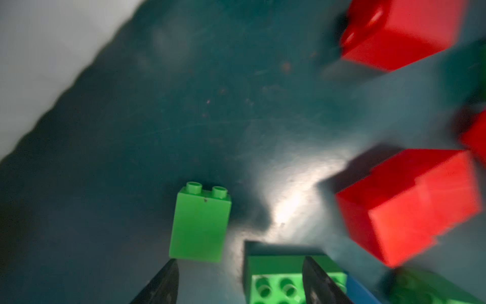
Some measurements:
If the image were rotated by 180 degrees, would the green brick located at x=422, y=287 lie to the left or right of the small green lego located at x=203, y=207? Answer in JSON. -> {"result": "left"}
To shift the view from the green brick located at x=422, y=287 toward the small green lego located at x=203, y=207, should the camera pan left or right? Answer in JSON. -> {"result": "left"}
